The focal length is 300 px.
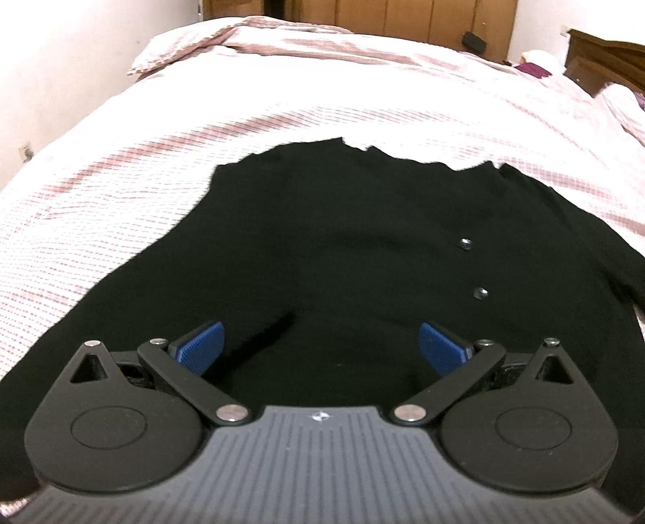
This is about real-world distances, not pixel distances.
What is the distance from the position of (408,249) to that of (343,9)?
104.05 inches

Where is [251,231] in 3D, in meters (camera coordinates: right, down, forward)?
(-0.053, -0.017, 0.223)

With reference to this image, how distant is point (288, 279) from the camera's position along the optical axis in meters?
0.203

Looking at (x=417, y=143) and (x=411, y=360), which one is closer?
(x=411, y=360)

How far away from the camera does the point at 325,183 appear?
28.9 cm

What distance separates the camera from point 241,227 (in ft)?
0.734

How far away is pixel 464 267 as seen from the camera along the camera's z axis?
0.226 meters

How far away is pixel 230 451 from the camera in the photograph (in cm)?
4.8

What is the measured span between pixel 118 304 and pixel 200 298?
0.221 ft

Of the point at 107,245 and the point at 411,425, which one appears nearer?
the point at 411,425

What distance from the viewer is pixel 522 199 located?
29.9 cm

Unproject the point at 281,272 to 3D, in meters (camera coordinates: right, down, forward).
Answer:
(-0.027, 0.012, 0.205)

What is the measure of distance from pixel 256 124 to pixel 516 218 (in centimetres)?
33.8

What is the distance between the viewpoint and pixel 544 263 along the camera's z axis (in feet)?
0.758

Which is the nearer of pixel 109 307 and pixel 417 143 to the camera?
pixel 109 307

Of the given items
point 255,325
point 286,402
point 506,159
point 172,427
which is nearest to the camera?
point 172,427

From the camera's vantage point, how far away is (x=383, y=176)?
0.307 meters

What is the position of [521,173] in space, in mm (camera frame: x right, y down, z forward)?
(273, -111, 337)

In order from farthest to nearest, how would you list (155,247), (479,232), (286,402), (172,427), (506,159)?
(506,159) → (479,232) → (155,247) → (286,402) → (172,427)

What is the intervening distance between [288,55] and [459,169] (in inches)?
26.99

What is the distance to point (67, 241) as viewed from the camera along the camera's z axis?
0.743ft

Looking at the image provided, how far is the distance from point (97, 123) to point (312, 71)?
1.575 ft

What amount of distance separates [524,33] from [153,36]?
3106 mm
